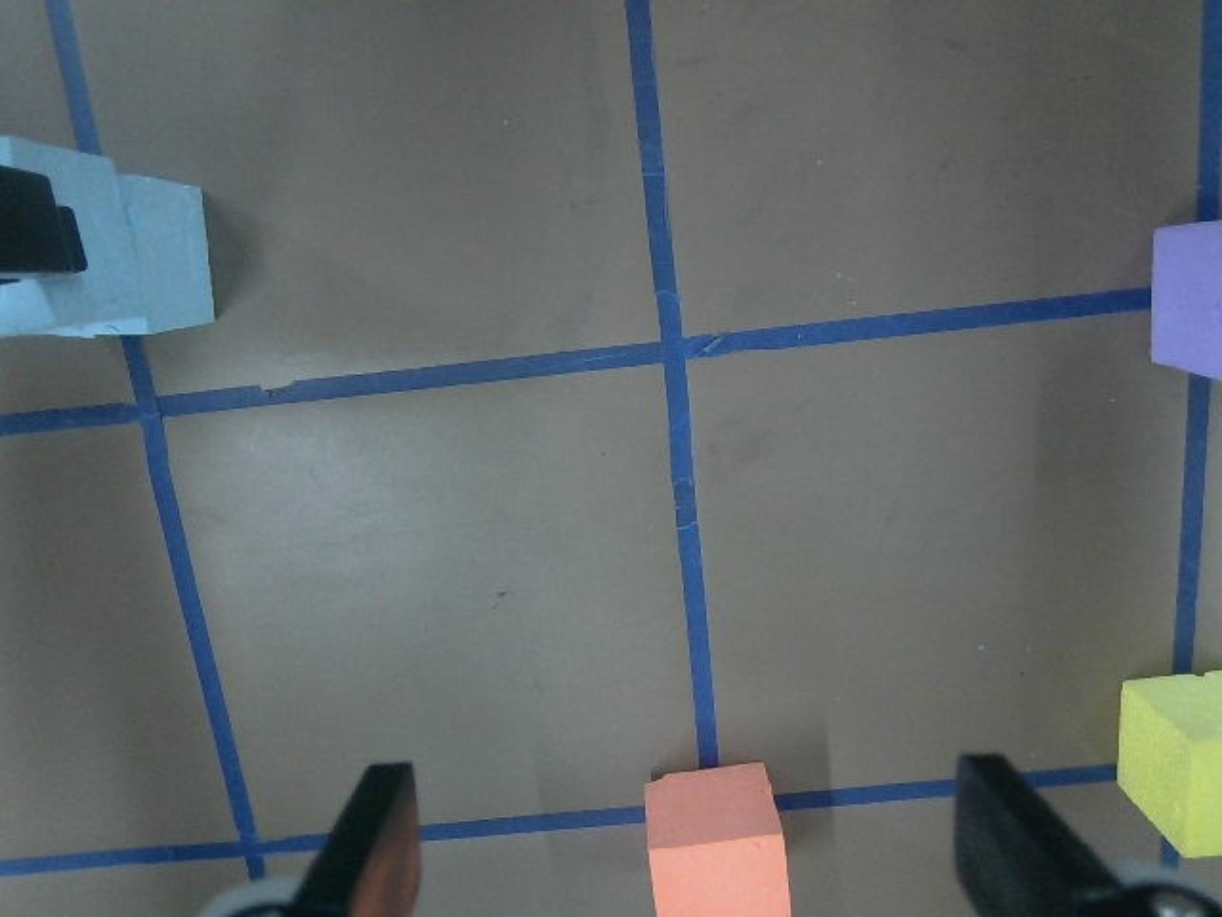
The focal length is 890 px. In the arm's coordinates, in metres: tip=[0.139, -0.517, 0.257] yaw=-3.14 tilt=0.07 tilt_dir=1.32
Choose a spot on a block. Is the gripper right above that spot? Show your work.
Block: pixel (711, 820)
Where the gripper would land: (651, 481)
Offset right in the picture ~ 0.025 m
Offset up in the picture ~ -0.152 m
Picture right, in the arm's axes = (cos(yaw), sin(yaw)) = (cos(-3.14), sin(-3.14)) = (-1.000, -0.002)
Picture up, in the arm's axes = (-sin(yaw), cos(yaw)) = (0.002, -1.000)
Move = offset right * picture right + offset up * picture up = 0.025 * (-1.000, -0.002) + (-0.152) * (0.002, -1.000) = (-0.025, 0.152) m
Goal = tip + move = (0.139, -0.517) + (-0.025, 0.152) = (0.114, -0.365) m
Distance to move = sqrt((-0.025)**2 + 0.152**2) = 0.154 m
Lined up (within 0.02 m)? 0.154 >= 0.02, so no
